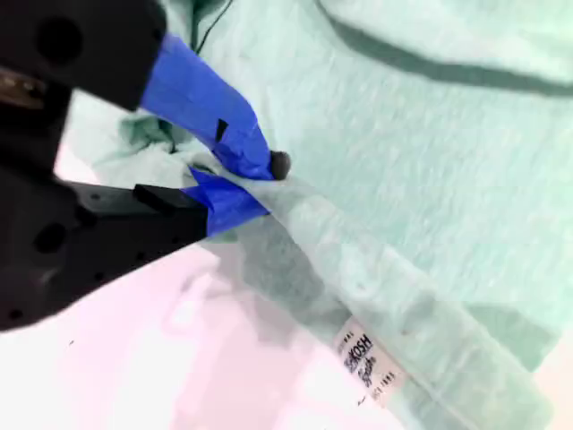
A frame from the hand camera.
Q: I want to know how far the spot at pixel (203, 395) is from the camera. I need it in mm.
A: 159 mm from the camera.
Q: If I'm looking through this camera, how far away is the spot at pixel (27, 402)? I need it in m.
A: Roughly 0.237 m.
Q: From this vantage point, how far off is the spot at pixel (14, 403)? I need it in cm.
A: Somewhere near 24.7 cm.
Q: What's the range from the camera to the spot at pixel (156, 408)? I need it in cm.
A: Maybe 17.4 cm.
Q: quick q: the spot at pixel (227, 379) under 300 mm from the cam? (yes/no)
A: Yes.
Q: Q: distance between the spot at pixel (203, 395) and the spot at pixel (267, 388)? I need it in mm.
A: Straight line: 34 mm.
